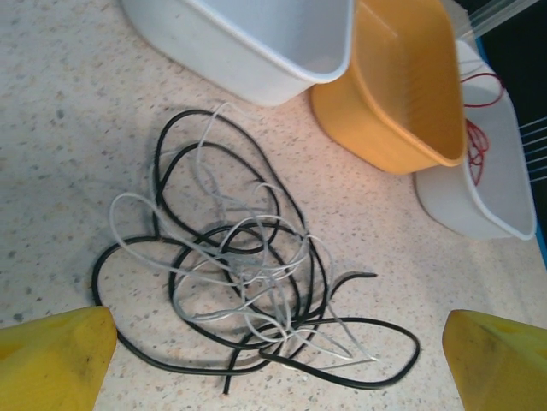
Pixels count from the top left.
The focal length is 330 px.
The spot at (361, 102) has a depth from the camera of 254 mm.
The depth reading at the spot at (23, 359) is 64 mm.
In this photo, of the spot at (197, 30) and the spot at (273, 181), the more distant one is the spot at (273, 181).
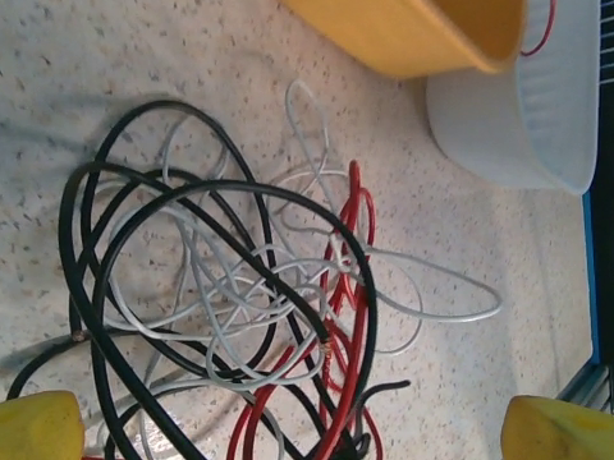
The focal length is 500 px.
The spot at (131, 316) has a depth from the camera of 154 mm.
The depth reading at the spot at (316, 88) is 251 mm.
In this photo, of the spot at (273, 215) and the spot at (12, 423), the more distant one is the spot at (273, 215).
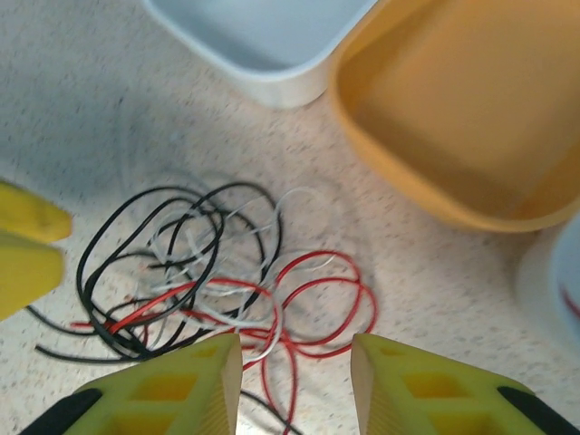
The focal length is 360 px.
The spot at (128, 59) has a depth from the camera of 317 mm.
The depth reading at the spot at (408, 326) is 241 mm.
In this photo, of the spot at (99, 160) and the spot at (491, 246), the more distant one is the spot at (99, 160).
